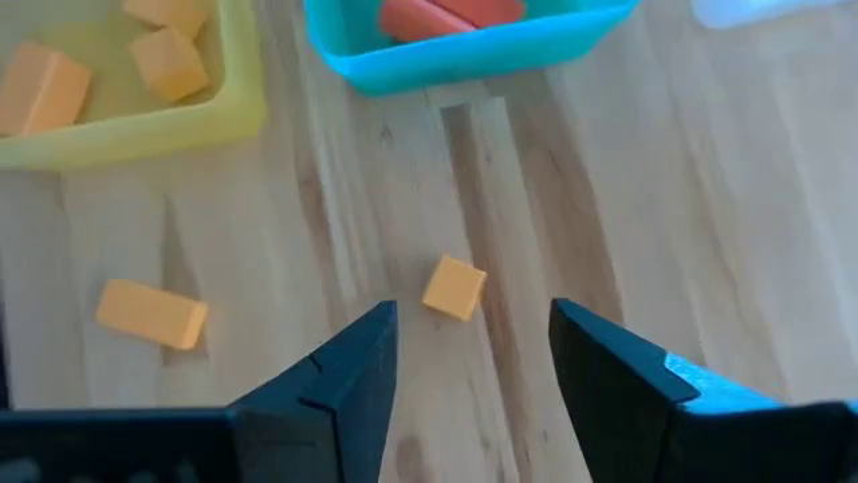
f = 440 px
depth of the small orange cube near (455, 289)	10.0 inches
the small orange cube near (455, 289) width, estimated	1.2 inches
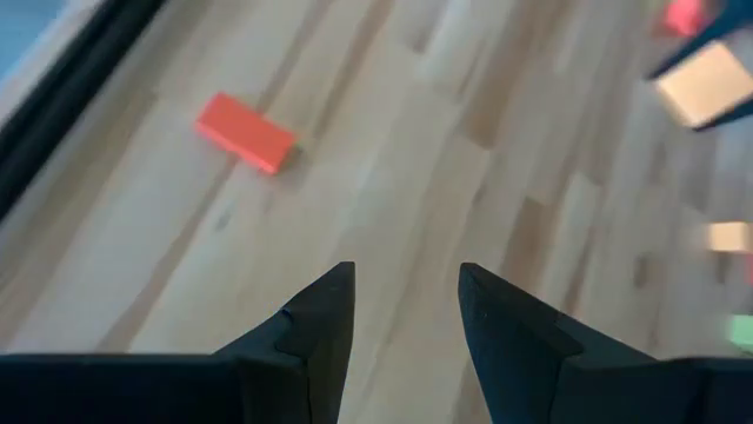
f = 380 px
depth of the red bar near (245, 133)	10.2 inches
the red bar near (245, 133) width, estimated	1.3 inches
